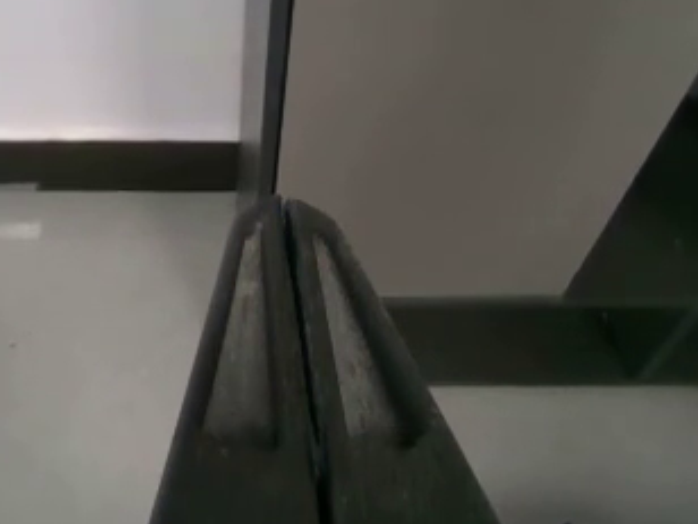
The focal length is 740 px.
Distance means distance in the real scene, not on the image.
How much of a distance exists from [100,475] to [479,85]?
1.236ft

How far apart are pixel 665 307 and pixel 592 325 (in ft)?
0.406

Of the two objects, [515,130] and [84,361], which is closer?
[515,130]

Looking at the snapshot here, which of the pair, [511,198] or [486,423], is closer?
[511,198]

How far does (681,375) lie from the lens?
0.680 metres

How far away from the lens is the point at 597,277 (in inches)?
21.77

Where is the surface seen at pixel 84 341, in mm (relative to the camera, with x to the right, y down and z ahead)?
(-221, 67, 593)

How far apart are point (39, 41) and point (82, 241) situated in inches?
7.21

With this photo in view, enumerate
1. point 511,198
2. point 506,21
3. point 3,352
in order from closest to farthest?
point 506,21, point 511,198, point 3,352

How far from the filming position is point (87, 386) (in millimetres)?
567

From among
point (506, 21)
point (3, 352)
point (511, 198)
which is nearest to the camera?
point (506, 21)

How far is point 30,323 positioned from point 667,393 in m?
0.539

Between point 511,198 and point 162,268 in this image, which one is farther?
point 162,268

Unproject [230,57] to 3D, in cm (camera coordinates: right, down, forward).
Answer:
(-10.2, -17.3, 62.0)

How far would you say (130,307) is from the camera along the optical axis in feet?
2.043

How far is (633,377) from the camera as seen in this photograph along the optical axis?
65.1cm

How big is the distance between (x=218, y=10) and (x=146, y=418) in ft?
1.077

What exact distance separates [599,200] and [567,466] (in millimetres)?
243

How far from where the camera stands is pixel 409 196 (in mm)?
428

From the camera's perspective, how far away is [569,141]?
41.9 cm

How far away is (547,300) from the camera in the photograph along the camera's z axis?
54.4 cm

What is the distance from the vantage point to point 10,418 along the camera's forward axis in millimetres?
537

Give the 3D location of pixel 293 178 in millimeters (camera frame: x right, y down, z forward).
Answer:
(-31, -45, 399)
